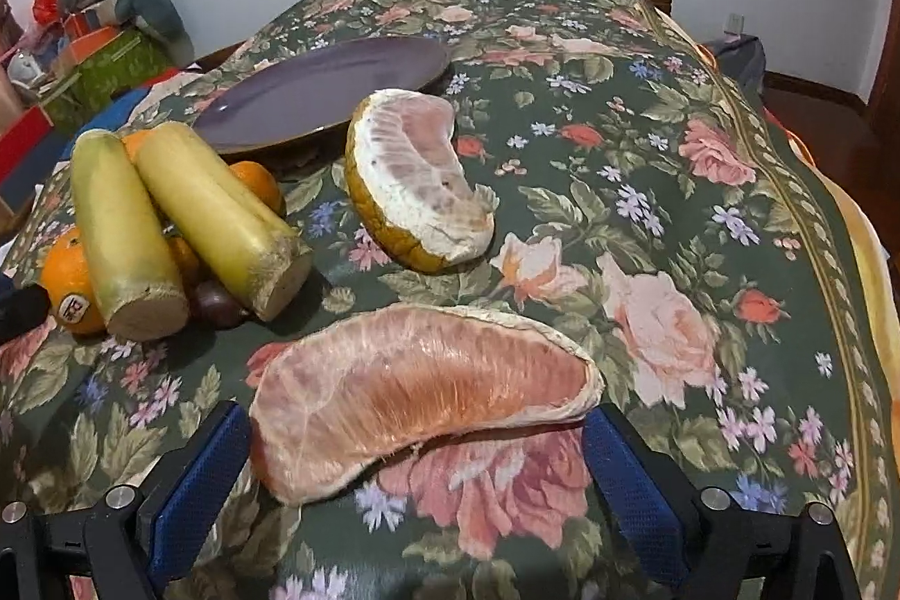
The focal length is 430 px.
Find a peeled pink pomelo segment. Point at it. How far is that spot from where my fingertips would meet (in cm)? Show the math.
Where the fingertips would meet: at (416, 412), depth ≈ 12.9 cm
Peeled pink pomelo segment: at (418, 397), depth ≈ 11.1 cm
Ahead = object depth − fingertip depth = 11.1 − 12.9 = -1.8 cm
Right of the fingertips ≈ 0.0 cm
Down from the fingertips ≈ -0.9 cm
Distance = √(ahead² + right² + down²) = √((-1.8)² + 0.0² + (-0.9)²) = 2.0 cm
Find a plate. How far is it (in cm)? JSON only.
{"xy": [321, 91], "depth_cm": 29.3}
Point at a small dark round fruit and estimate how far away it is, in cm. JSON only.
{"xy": [213, 300], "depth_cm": 15.7}
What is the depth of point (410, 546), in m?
0.097
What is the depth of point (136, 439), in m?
0.126
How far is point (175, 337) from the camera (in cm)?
16.0
